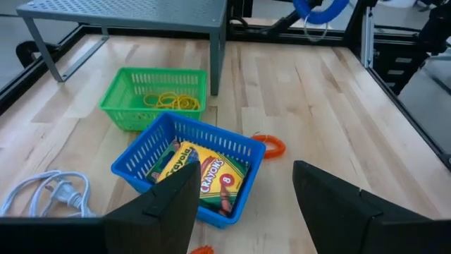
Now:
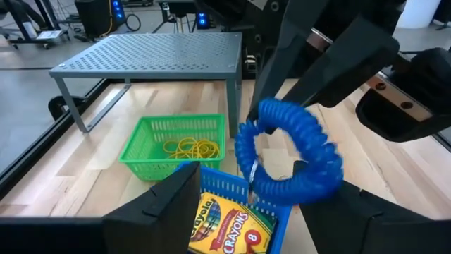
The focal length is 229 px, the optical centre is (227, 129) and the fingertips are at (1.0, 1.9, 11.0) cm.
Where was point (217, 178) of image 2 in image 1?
[196, 129]
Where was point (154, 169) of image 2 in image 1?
[135, 119]
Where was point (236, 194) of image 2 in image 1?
[214, 144]
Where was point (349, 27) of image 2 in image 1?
out of view
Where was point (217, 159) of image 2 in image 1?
[197, 110]
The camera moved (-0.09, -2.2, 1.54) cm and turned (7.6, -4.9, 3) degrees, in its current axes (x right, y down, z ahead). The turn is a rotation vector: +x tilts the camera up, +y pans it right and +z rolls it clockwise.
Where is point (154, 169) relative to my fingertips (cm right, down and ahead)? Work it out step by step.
Match in image 1: (135, 119)
Lens distortion: small
Without the rotation = (135, 119) rotated by (-7.6, 4.9, -3) degrees = (157, 153)
Shift in y = 153 - 169 = -16 px
Pixels from centre = 153 - 129 = 24 px
Depth = (focal length × move down - pixels from centre × move ahead) / shift = (229 × (-2.2) - 24 × 1.54) / (-16) = (-503.8 - 36.96) / (-16) = -540.76 / (-16) = 33.8 cm
Right of the camera = (x - centre x) × depth / focal length = (154 - 227) × 33.8 / 229 = -10.8 cm
Down from the camera = (y - centre y) × depth / focal length = (169 - 129) × 33.8 / 229 = 5.9 cm
From the fingertips = (right, down, depth) - fingertips = (-10.8, 5.9, 33.8) - (1.0, 1.9, 11.0) = (-11.8, 4.0, 22.8) cm
Between the fingers? no
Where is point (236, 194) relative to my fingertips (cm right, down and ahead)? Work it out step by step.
Match in image 1: (214, 144)
Lens distortion: small
Without the rotation = (214, 144) rotated by (-7.6, 4.9, -3) degrees = (235, 175)
Shift in y = 175 - 194 = -19 px
Pixels from centre = 175 - 129 = 46 px
Depth = (focal length × move down - pixels from centre × move ahead) / shift = (229 × (-2.2) - 46 × 1.54) / (-19) = (-503.8 - 70.84) / (-19) = -574.64 / (-19) = 30.2 cm
Right of the camera = (x - centre x) × depth / focal length = (236 - 227) × 30.2 / 229 = 1.2 cm
Down from the camera = (y - centre y) × depth / focal length = (194 - 129) × 30.2 / 229 = 8.6 cm
From the fingertips = (right, down, depth) - fingertips = (1.2, 8.6, 30.2) - (1.0, 1.9, 11.0) = (0.2, 6.7, 19.2) cm
Between the fingers? no
